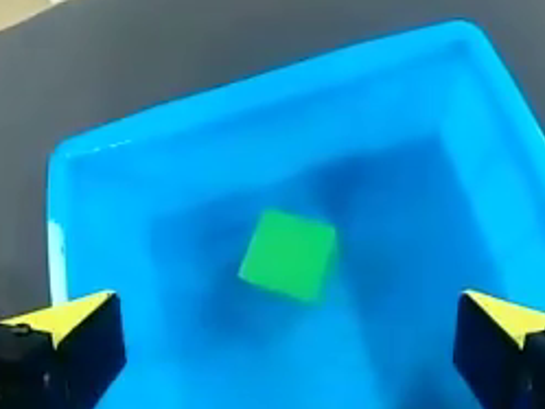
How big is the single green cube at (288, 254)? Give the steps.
Physical size ≈ 3.2 cm
Edges: (249, 241), (330, 268)
Size in the image = √((330 − 249)² + (268 − 241)²) = 85 px
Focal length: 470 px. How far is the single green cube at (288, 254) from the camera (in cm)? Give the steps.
Depth = focal length × physical size ÷ size in the image = 470 × 3.2 ÷ 85 = 17.7 cm
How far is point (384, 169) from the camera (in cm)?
20.9
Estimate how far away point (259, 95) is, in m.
0.160
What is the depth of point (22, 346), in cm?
7.4
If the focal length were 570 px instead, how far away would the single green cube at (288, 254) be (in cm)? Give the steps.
Depth = focal length × physical size ÷ size in the image = 570 × 3.2 ÷ 85 = 21.5 cm
